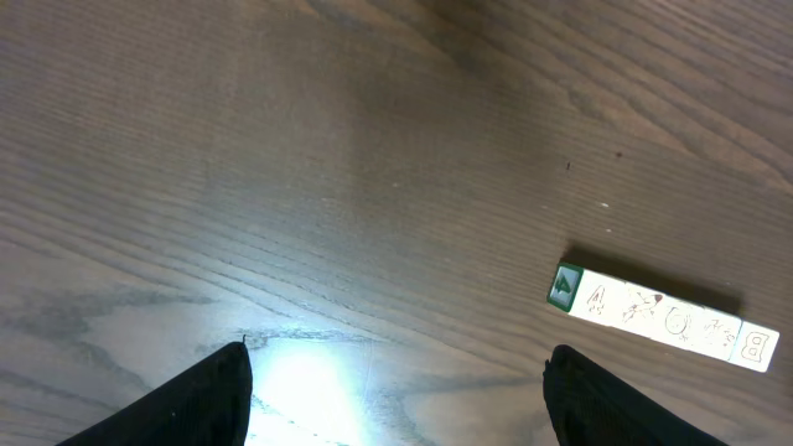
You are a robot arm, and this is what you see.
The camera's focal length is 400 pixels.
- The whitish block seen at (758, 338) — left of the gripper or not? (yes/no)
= No.
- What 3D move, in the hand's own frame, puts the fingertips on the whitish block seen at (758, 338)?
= 9.5 in to the right, 4.5 in down and 5.3 in forward.
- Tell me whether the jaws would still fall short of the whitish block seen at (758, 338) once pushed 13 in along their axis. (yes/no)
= No.
